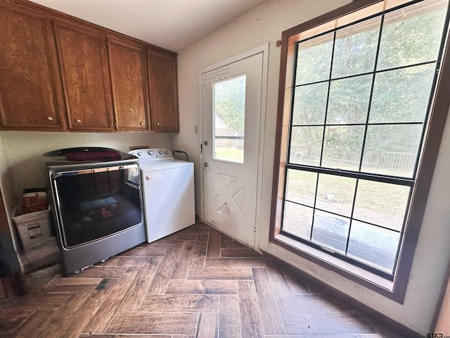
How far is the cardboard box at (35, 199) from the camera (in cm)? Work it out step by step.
Opposite edges: (21, 203), (48, 203)
Actual size ≈ 26.1 cm
Apparent size = 48 − 21 = 27 px
Focal length ≈ 170 px
Distance = focal length × actual size / apparent size = 170 × 26.1 / 27 = 164.3 cm
